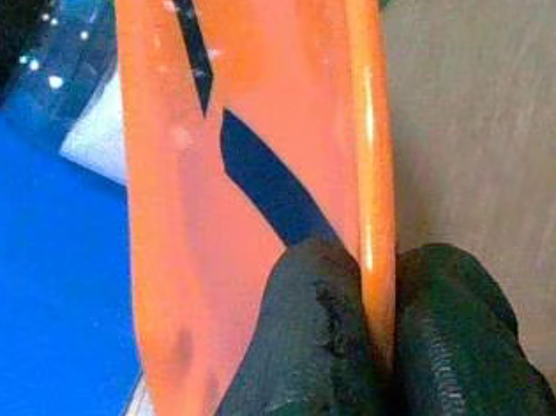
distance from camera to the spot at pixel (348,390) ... 2.5 in
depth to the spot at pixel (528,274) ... 6.7 in
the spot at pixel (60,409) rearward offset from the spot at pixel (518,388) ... 14.2 in
